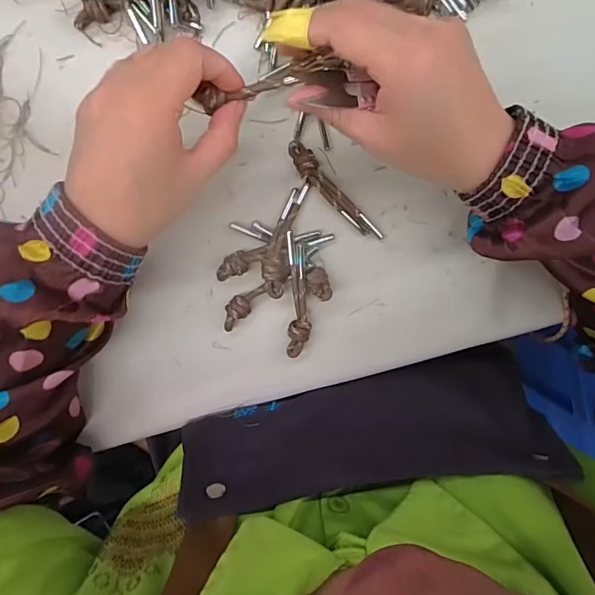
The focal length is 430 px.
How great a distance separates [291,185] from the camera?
31.4 centimetres

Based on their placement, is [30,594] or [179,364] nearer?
[30,594]

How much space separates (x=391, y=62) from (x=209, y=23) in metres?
0.175

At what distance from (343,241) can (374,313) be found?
0.058m

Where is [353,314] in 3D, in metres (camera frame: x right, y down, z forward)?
(0.041, 0.013, 0.319)

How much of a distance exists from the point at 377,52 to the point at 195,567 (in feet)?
0.906

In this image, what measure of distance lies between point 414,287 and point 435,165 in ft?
0.328

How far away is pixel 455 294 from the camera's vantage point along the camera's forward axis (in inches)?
12.28

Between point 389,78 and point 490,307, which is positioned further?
point 490,307

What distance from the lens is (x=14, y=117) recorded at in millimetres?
314

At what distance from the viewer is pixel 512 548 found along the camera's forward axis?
0.727 ft

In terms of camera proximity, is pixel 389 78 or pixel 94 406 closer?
pixel 389 78

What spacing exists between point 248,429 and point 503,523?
0.539 ft

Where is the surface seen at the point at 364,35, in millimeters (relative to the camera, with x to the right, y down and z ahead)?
(30, -119, 196)

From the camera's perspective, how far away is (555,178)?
0.226 m

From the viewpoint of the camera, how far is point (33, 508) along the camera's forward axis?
26.4cm

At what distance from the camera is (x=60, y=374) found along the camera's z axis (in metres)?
0.267

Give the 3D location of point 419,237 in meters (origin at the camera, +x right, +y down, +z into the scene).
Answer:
(0.089, -0.044, 0.312)

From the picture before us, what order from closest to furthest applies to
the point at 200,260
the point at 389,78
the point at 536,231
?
the point at 389,78 < the point at 536,231 < the point at 200,260

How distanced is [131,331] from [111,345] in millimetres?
20

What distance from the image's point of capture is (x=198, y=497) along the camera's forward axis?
26.7 cm

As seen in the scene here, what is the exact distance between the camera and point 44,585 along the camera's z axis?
0.234m

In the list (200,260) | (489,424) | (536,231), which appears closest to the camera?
(536,231)
